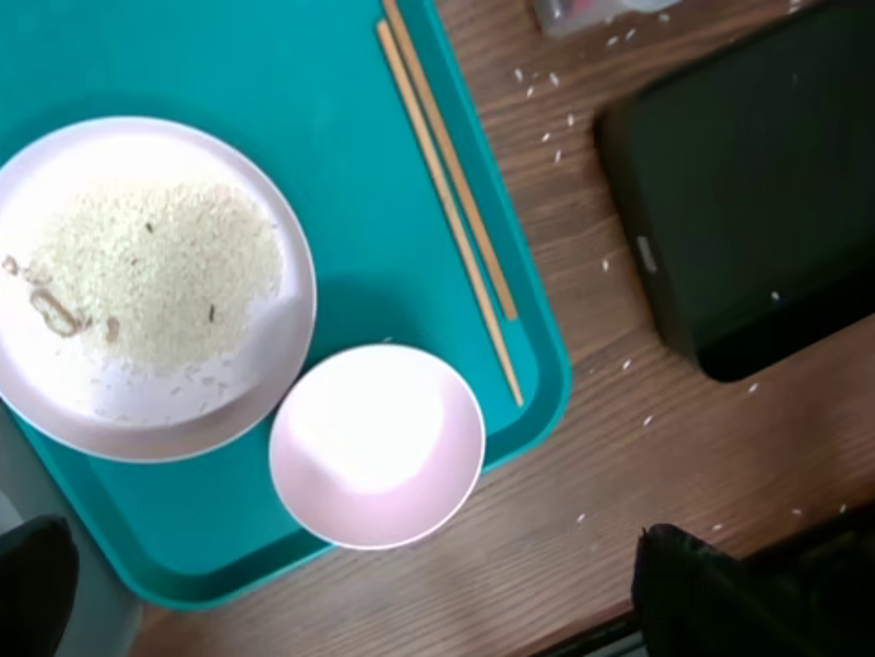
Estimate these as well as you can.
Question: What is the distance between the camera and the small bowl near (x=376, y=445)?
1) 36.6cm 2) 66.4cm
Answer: 1

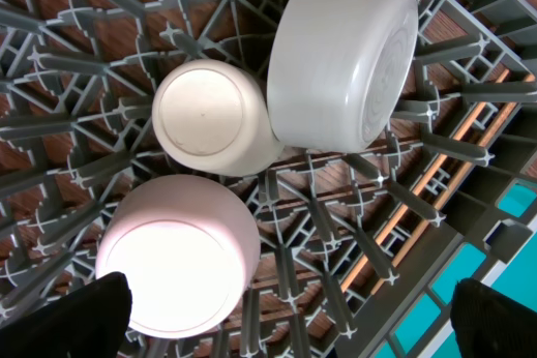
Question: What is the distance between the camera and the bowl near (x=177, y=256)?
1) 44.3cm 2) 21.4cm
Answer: 2

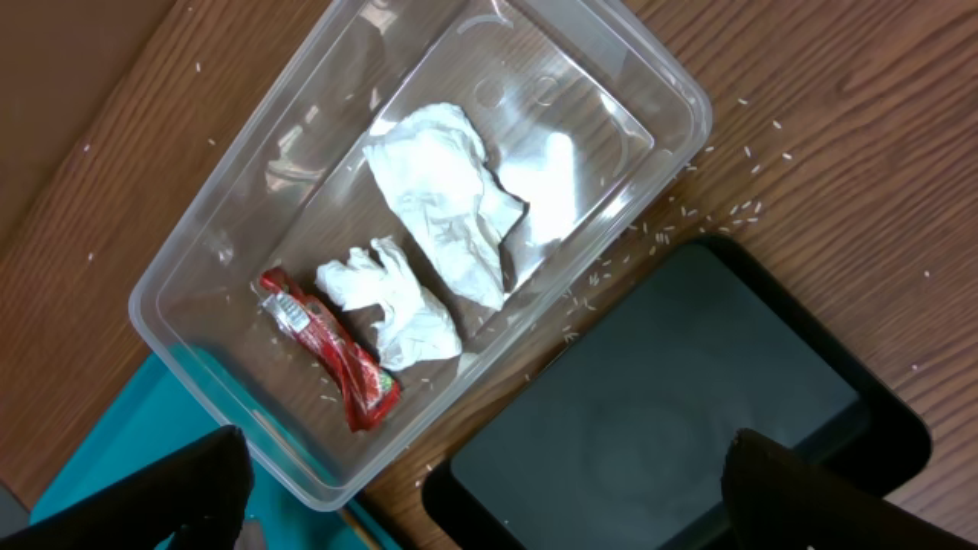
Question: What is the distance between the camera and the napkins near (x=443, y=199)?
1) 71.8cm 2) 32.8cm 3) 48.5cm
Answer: 2

